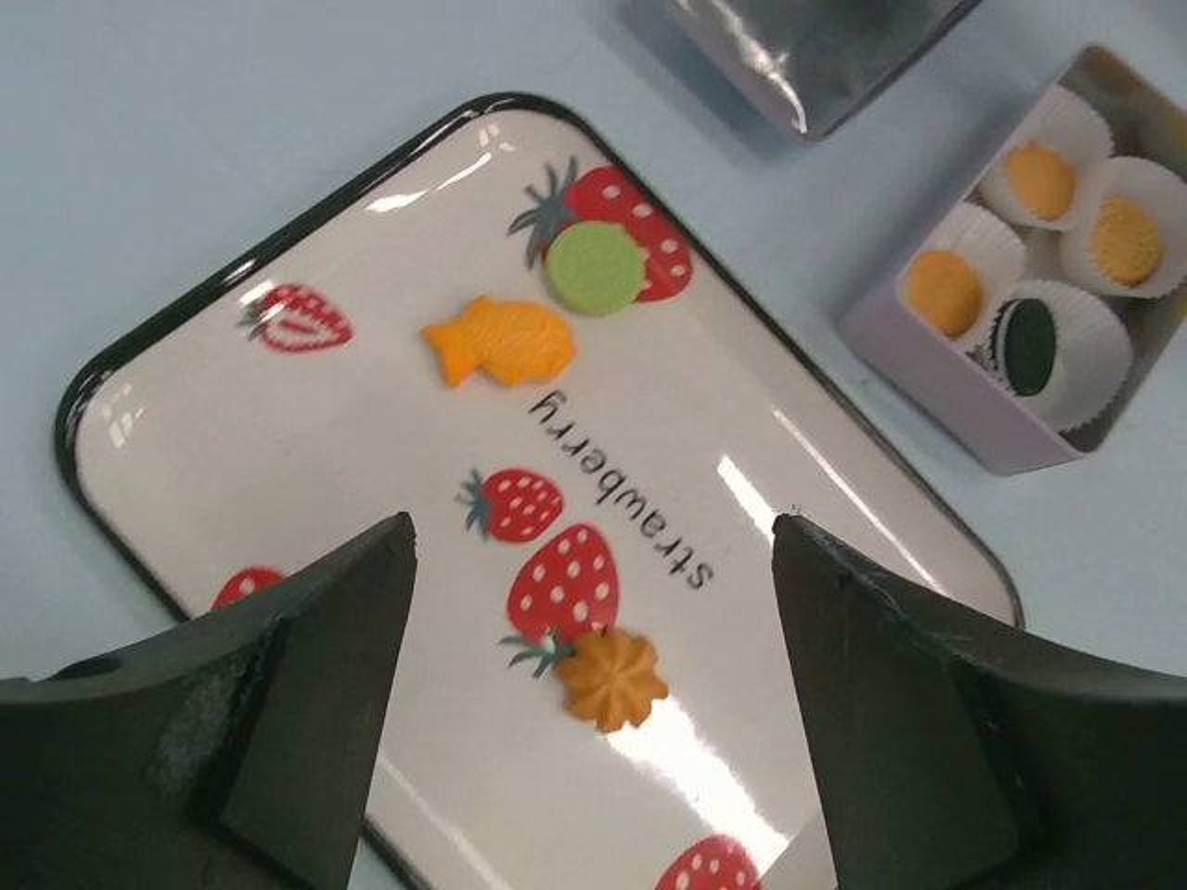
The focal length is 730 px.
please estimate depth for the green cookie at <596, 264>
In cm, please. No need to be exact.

33 cm

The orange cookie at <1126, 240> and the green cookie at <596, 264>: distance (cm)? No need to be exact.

28 cm

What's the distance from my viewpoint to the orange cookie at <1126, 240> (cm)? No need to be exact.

37 cm

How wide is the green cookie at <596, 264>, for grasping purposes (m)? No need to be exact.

0.04 m

